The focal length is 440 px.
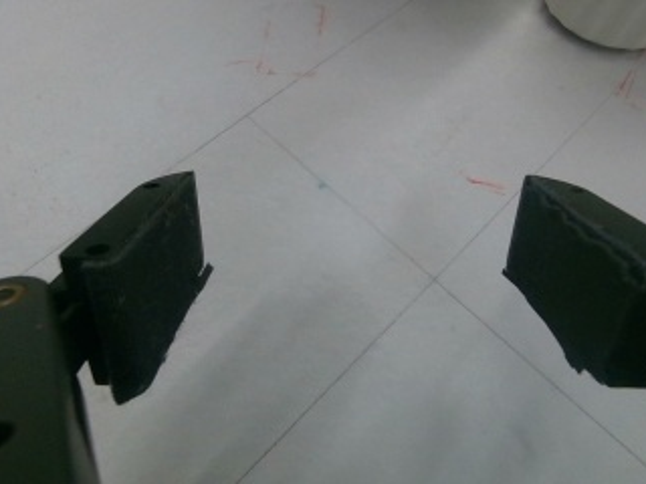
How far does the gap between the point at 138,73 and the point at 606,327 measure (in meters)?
0.180

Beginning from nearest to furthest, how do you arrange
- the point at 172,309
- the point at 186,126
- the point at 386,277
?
the point at 172,309
the point at 386,277
the point at 186,126

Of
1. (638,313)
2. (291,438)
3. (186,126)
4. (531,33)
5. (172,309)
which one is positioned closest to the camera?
(638,313)

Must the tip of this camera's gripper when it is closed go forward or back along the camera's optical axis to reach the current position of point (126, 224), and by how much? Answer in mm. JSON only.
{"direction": "back", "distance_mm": 28}

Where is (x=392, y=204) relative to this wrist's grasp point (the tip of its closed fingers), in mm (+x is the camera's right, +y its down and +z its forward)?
(18, -8, 43)

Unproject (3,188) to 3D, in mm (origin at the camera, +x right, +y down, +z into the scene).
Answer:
(-112, -19, 153)

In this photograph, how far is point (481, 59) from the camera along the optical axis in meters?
0.181

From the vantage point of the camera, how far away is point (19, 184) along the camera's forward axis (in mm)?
154

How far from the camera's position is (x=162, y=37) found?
185 mm

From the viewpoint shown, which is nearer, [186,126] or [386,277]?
[386,277]

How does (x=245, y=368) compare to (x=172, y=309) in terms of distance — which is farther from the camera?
(x=245, y=368)

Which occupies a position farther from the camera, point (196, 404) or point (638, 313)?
point (196, 404)

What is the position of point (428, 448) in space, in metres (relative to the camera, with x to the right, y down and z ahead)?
(0.029, 0.056, 0.118)

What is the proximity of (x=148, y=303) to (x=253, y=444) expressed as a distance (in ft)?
0.193

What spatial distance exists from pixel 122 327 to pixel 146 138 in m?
0.108

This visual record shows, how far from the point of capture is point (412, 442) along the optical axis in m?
0.118

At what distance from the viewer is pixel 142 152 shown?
160 millimetres

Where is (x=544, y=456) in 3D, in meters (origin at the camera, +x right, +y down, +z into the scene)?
(0.060, 0.058, 0.117)

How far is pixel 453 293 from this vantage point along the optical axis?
137mm

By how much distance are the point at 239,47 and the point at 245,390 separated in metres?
0.137

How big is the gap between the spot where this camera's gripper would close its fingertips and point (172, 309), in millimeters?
45

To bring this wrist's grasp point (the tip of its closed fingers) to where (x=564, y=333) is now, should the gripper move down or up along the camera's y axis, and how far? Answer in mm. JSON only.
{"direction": "down", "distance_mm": 23}

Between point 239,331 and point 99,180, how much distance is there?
0.249 ft

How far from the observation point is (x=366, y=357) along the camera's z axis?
0.128m

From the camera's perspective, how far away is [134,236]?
0.076 meters

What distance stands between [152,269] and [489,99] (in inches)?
5.75

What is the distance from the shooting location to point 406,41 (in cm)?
18.5
